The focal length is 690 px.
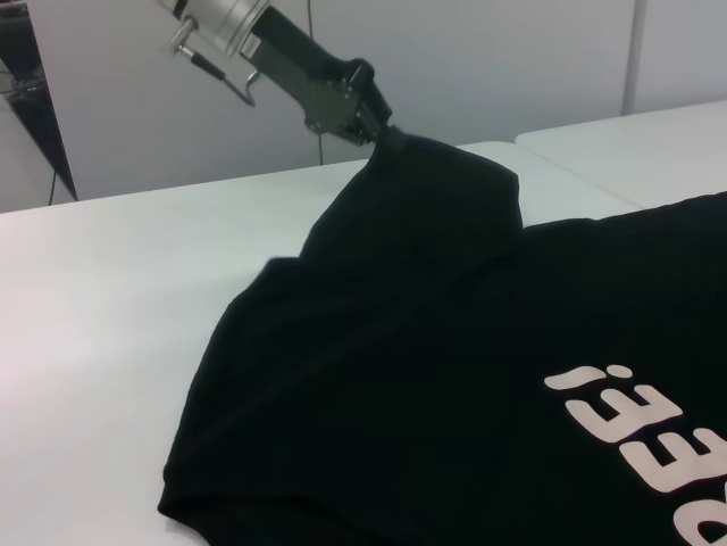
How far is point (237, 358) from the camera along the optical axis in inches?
16.73

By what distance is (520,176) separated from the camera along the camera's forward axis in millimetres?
690

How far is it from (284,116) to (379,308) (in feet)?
1.597

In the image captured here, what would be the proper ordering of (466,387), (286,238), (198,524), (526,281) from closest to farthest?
(198,524) → (466,387) → (526,281) → (286,238)

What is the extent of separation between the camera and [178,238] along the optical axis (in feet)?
1.967

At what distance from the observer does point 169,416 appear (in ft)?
1.261

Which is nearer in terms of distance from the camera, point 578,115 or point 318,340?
point 318,340

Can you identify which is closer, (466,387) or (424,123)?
(466,387)

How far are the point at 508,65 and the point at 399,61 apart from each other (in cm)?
13.2

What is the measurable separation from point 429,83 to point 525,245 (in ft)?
1.234

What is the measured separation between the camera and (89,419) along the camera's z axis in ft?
1.264

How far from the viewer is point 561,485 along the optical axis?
32.1 centimetres

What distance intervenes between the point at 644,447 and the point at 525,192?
0.351 meters

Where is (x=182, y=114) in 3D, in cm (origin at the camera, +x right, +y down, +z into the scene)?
(-23.7, -20.3, 87.6)

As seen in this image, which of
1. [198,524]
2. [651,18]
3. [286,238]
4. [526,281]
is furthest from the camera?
[651,18]

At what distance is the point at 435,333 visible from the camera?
0.436 m

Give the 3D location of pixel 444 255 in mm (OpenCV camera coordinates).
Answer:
(57, -15, 521)

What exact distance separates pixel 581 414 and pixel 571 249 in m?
0.189

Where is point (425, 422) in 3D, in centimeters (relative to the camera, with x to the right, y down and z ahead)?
(2.9, 7.8, 36.4)

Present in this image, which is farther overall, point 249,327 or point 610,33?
point 610,33

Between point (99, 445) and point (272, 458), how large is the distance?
0.315 feet

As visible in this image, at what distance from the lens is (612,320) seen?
0.443m

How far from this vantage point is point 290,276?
505 millimetres
